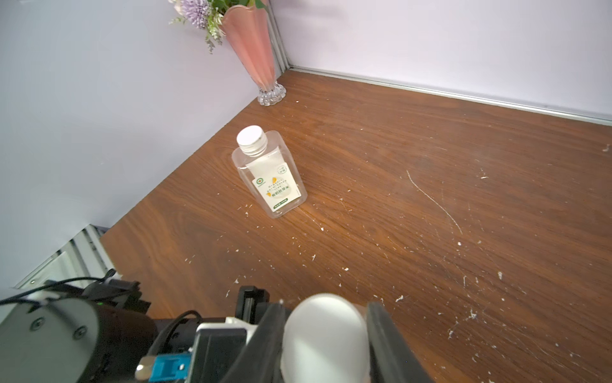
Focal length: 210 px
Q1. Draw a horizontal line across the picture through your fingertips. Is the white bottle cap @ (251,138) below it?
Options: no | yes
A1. no

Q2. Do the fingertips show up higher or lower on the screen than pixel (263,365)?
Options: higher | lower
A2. higher

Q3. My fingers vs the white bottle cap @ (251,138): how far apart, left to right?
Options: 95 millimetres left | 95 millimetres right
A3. 95 millimetres left

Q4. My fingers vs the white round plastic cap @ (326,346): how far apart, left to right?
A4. 3 millimetres right

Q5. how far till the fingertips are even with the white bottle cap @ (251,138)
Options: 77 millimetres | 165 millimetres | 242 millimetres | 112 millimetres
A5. 242 millimetres

